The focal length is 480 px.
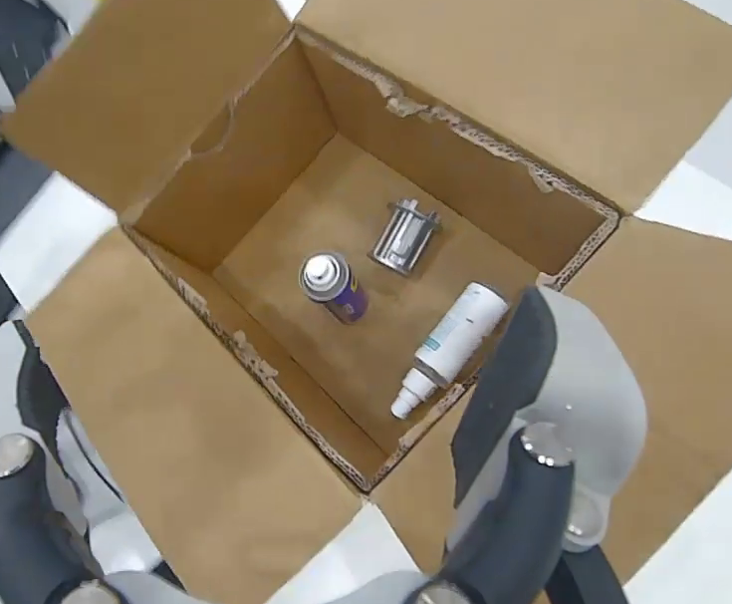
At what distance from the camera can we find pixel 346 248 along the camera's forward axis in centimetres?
50.1

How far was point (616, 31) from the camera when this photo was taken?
12.12 inches

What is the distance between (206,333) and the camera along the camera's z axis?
0.34 metres

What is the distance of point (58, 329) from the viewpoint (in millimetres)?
369

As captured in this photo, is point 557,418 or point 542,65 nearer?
point 557,418

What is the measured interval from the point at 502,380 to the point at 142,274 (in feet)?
1.12

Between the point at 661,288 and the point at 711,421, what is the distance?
7.2 centimetres

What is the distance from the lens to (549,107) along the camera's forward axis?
32.0 cm

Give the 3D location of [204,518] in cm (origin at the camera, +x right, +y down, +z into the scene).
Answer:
(-10.5, 14.1, 30.6)

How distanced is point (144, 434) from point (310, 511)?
0.13 m

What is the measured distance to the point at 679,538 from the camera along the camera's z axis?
1.320 feet

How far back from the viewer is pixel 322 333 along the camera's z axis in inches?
19.11

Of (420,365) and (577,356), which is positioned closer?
(577,356)

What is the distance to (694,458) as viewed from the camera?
0.714ft

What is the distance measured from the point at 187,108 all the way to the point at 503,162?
25.9 cm

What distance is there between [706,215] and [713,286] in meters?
0.25

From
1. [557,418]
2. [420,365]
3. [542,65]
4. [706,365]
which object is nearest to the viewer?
[557,418]

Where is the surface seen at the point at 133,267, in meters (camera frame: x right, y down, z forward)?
(-0.191, -0.024, 0.371)

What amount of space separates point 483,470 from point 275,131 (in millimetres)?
440

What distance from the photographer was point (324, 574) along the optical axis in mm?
446

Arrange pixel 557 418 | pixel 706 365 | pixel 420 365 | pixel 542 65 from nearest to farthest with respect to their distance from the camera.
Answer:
pixel 557 418
pixel 706 365
pixel 542 65
pixel 420 365

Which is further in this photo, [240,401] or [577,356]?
[240,401]

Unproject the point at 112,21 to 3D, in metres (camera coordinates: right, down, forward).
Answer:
(-0.183, -0.202, 0.307)
